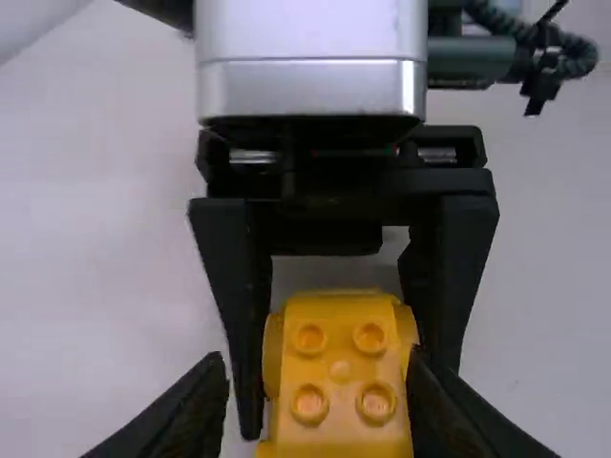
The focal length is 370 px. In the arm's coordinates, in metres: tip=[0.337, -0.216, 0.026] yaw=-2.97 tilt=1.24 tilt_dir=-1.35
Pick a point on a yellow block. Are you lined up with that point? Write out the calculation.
Yellow block: pixel (341, 366)
Spot straight below the gripper: (320, 383)
Offset right in the picture ≈ 0.006 m
Offset up in the picture ≈ 0.004 m
Picture right, in the arm's axes = (cos(yaw), sin(yaw)) = (cos(-2.97), sin(-2.97)) = (-0.985, -0.171)
Picture up, in the arm's axes = (-sin(yaw), cos(yaw)) = (0.171, -0.985)
Move = offset right × picture right + offset up × picture up = 0.006 × (-0.985, -0.171) + 0.004 × (0.171, -0.985) = (-0.005, -0.005) m
Goal = tip + move = (0.337, -0.216) + (-0.005, -0.005) = (0.332, -0.221) m
Distance to move = √((-0.005)² + (-0.005)²) = 0.007 m
Lined up (within 0.02 m)? 0.007 < 0.02, so yes
